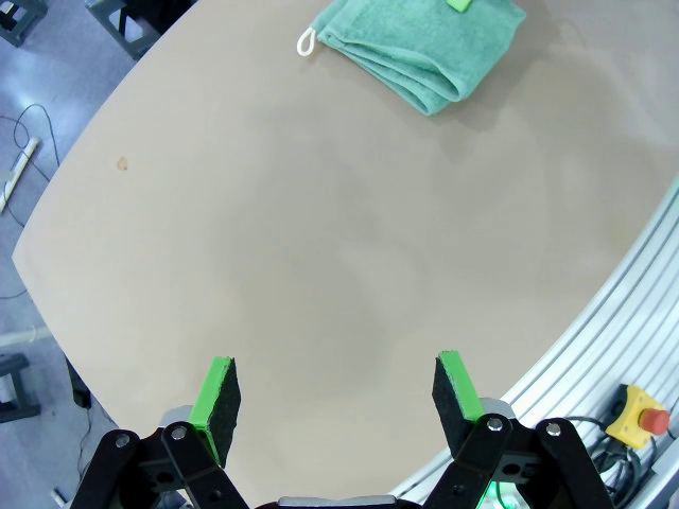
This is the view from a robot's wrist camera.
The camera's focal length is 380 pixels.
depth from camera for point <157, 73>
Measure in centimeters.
It's 40.9 cm away.
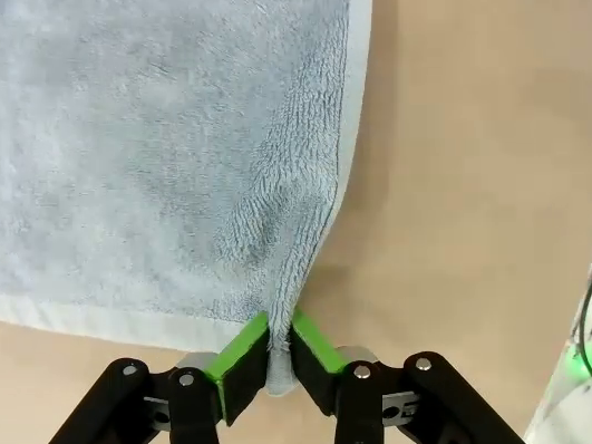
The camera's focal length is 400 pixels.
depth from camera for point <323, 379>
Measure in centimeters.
It's 11.6 cm away.
